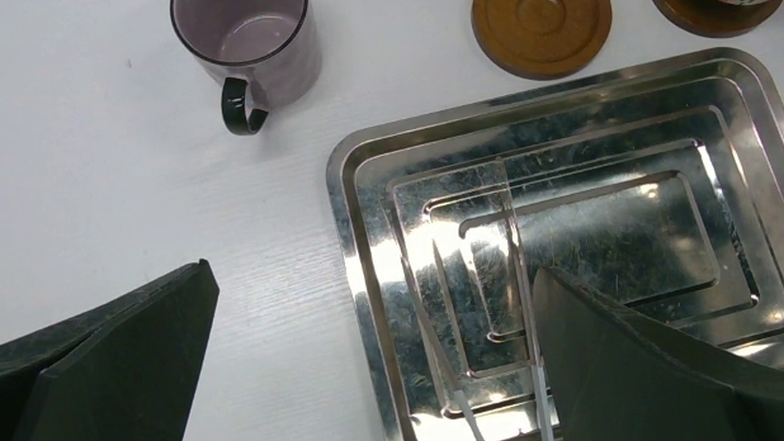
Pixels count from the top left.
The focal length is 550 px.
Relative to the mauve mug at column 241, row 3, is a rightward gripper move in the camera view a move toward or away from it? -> Away from
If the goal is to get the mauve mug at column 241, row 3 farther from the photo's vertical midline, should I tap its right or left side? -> Right
